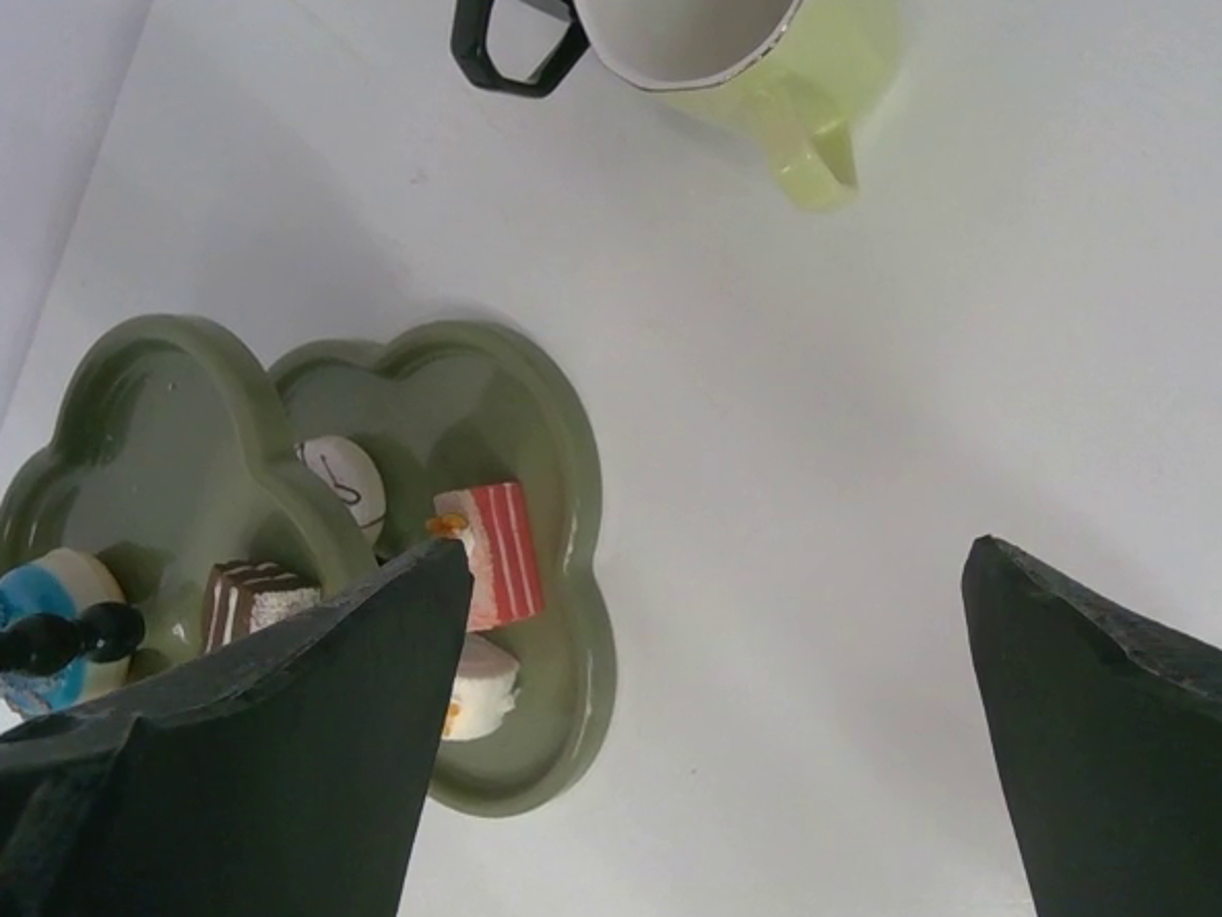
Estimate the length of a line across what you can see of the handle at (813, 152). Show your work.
True size: about 4.2 cm
Opposite edges: (772, 78), (841, 203)
Size in pixels = sqrt((841 - 772)^2 + (203 - 78)^2) = 143 px
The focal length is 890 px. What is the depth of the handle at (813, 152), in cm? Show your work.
Distance = focal length * true size / size in pixels = 890 * 4.2 / 143 = 26.1 cm
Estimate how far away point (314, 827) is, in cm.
9.1
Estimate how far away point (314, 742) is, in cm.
9.1
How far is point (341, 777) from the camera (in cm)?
9.8
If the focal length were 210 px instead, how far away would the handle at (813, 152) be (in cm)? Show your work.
Distance = focal length * true size / size in pixels = 210 * 4.2 / 143 = 6.2 cm
